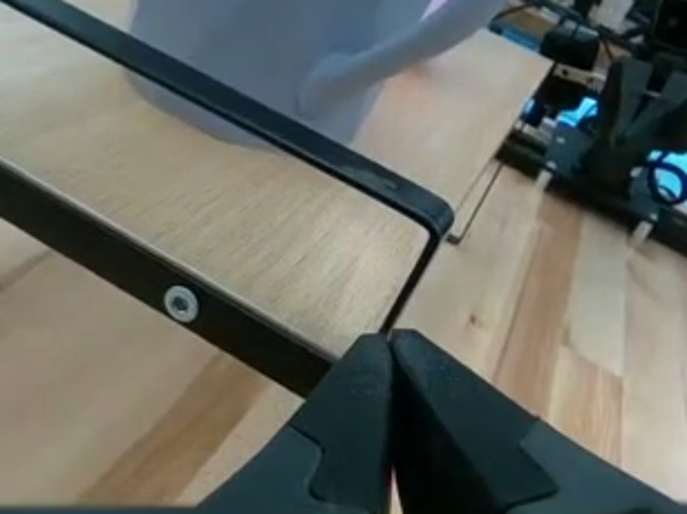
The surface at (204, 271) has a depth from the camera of 137 mm.
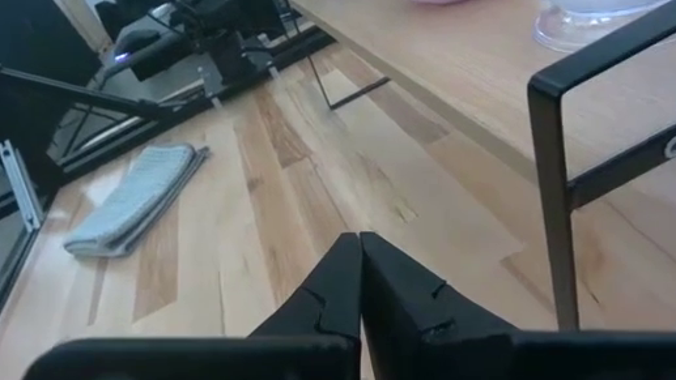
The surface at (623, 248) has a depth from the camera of 261 mm.
